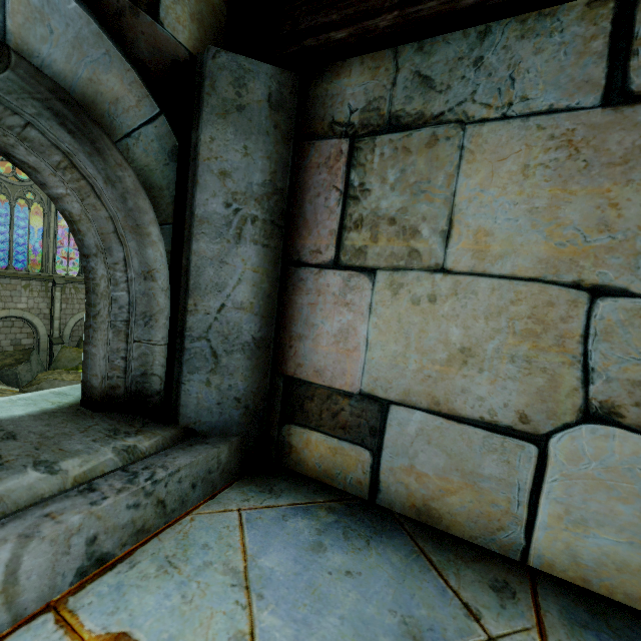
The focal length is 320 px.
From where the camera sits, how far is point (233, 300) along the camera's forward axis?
1082mm

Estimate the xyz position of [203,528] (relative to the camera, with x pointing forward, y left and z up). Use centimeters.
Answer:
(88, 32, -57)

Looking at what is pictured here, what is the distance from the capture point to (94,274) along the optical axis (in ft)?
3.50

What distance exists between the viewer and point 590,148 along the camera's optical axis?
799 millimetres

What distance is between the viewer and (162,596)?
0.68 meters

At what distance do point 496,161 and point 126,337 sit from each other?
4.18ft

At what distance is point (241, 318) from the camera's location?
110 cm

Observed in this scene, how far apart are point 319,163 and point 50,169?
31.6 inches

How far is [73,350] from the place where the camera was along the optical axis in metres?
23.1

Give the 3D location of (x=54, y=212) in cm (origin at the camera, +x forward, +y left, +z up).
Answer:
(2322, 1926, 780)

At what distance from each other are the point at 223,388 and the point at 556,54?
52.9 inches

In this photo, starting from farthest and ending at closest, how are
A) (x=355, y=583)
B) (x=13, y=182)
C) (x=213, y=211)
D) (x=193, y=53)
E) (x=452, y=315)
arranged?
(x=13, y=182), (x=193, y=53), (x=213, y=211), (x=452, y=315), (x=355, y=583)

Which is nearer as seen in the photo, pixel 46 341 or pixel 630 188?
pixel 630 188

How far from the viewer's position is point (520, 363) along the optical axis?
876 millimetres

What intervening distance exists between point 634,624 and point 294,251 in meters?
1.34

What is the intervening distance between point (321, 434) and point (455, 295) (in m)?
0.66

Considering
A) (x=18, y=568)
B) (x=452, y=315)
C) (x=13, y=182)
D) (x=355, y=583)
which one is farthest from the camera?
(x=13, y=182)

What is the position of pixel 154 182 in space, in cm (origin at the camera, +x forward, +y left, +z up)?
(102, 53, 44)

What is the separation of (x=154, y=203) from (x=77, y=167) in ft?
0.67

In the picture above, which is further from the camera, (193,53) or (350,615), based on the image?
(193,53)

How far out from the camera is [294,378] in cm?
121

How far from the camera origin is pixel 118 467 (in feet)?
2.80

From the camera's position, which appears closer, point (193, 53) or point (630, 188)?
point (630, 188)
